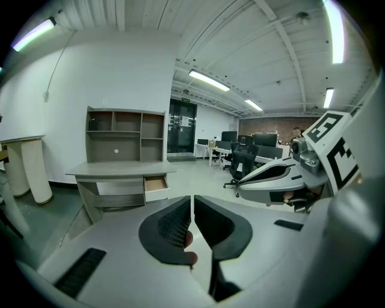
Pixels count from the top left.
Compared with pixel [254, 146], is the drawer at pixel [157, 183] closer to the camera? Yes.
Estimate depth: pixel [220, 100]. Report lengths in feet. 11.5
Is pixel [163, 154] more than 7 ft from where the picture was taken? No.
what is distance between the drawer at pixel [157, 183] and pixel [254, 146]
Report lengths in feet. 5.1
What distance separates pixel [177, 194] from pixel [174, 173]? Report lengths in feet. 3.3
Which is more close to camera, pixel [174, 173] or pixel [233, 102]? pixel [174, 173]
